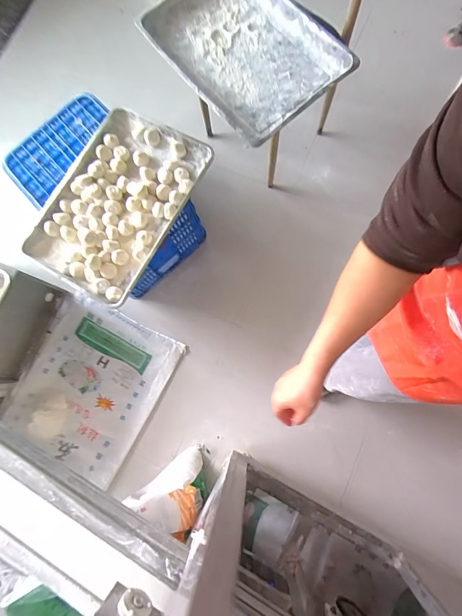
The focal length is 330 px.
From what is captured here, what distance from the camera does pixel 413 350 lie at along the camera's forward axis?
58.4 centimetres

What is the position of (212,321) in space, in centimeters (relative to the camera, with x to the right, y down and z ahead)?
(-7.4, 5.6, 131.6)

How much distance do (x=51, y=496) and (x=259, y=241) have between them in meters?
1.08

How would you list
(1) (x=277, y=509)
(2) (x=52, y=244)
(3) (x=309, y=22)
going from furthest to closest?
(1) (x=277, y=509) > (2) (x=52, y=244) > (3) (x=309, y=22)

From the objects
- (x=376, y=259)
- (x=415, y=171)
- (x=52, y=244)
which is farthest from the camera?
(x=52, y=244)

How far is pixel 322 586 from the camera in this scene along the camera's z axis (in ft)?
3.56

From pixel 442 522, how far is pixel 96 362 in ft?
4.53

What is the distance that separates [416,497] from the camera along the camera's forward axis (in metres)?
1.16

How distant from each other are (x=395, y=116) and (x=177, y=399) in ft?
5.34

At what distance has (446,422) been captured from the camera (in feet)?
3.81

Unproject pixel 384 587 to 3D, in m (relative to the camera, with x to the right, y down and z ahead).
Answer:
(0.506, 0.922, 1.072)

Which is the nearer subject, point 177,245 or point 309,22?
point 309,22

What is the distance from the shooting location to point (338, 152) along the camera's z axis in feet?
4.76

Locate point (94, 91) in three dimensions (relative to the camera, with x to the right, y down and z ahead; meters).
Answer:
(-0.889, -1.416, 2.126)

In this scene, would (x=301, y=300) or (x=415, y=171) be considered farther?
(x=301, y=300)

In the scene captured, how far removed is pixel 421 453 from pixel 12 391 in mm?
1542

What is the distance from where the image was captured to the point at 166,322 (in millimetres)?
1284

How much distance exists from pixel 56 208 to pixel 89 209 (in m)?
0.11

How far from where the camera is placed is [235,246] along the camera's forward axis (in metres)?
1.34

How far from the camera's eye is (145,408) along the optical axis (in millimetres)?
1228

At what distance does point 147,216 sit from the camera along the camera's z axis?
3.315ft

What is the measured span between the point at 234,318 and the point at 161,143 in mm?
686
